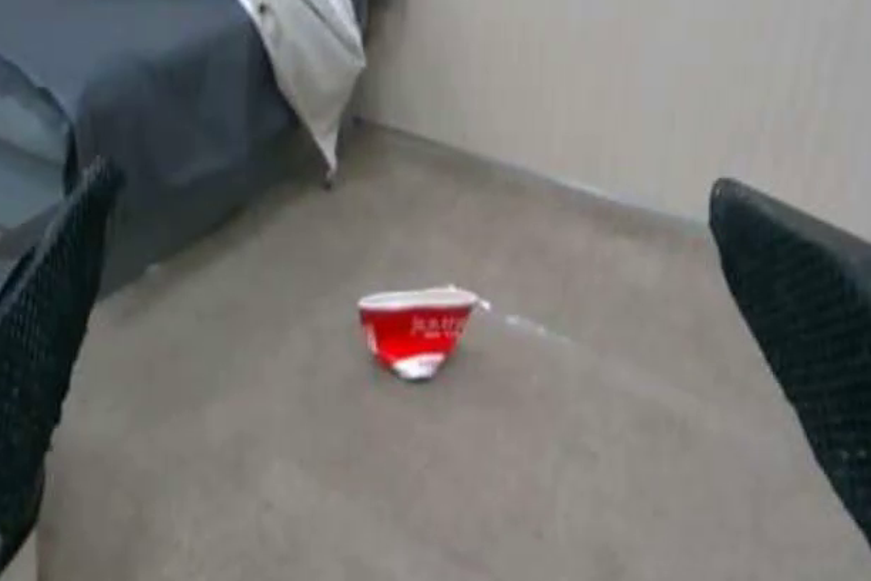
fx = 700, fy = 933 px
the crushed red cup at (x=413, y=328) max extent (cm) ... 13.1
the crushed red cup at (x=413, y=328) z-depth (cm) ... 93.3
